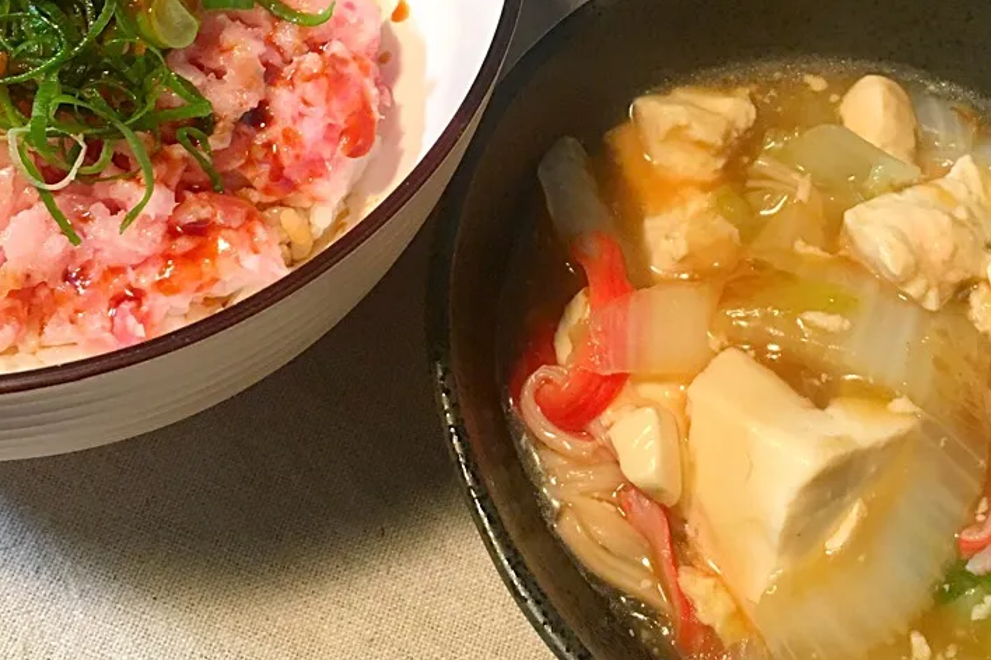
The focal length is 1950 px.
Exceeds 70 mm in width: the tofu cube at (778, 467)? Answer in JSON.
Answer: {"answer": false}
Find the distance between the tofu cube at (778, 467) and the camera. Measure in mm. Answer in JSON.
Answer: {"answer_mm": 310}
